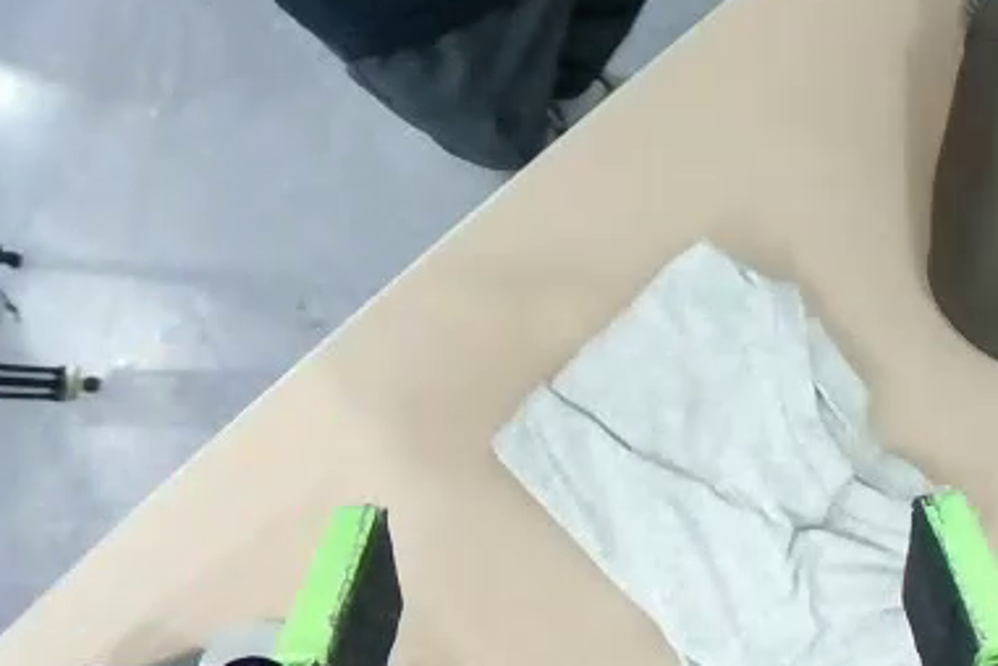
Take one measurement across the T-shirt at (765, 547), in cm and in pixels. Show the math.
Actual size ≈ 16.4 cm
Edges: (659, 627), (893, 453)
Size in pixels = √((893 - 659)² + (627 - 453)²) = 292 px
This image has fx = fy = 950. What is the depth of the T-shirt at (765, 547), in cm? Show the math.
Depth = focal length × actual size / size in pixels = 950 × 16.4 / 292 = 53.4 cm
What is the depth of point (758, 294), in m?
0.518
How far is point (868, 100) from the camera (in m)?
0.549
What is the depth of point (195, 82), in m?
1.524
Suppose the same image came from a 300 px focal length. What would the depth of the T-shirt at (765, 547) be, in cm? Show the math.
Depth = focal length × actual size / size in pixels = 300 × 16.4 / 292 = 16.8 cm
